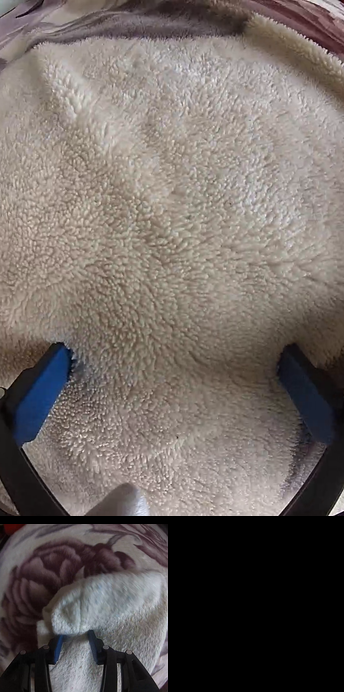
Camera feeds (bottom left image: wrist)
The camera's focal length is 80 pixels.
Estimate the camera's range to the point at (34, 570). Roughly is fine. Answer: 13 cm
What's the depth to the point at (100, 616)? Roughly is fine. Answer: 10 cm
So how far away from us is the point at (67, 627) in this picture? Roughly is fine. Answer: 10 cm
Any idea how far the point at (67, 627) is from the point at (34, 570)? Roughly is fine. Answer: 14 cm
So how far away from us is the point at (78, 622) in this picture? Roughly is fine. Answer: 10 cm
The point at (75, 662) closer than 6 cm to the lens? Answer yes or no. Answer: no
